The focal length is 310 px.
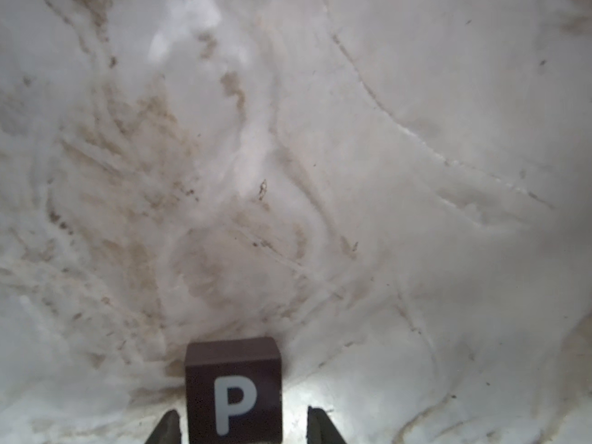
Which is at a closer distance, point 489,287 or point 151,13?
point 151,13

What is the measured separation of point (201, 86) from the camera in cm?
9.6

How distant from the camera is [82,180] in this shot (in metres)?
0.09

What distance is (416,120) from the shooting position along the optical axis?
11.6 centimetres

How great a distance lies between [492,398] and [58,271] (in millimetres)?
167

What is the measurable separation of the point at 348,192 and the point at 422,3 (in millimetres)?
61

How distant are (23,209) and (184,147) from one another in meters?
0.05

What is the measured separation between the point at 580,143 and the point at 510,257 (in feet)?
0.15

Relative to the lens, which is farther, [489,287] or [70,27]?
[489,287]

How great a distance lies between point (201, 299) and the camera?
9.9 centimetres

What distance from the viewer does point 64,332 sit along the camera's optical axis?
0.09m

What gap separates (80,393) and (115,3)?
116 millimetres

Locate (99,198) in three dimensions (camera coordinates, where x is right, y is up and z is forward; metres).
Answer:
(-0.062, 0.007, 0.089)

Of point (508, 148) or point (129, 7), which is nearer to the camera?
point (129, 7)

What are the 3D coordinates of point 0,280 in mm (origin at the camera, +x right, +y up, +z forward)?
(-93, -17, 82)

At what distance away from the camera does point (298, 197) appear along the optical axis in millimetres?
106

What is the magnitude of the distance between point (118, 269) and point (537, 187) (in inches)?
5.97

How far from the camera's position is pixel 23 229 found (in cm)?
8.3

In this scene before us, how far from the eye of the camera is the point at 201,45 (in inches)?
3.78

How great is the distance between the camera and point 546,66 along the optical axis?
12.8cm

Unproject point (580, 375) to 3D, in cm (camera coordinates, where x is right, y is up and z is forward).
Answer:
(11.5, -6.0, 14.0)
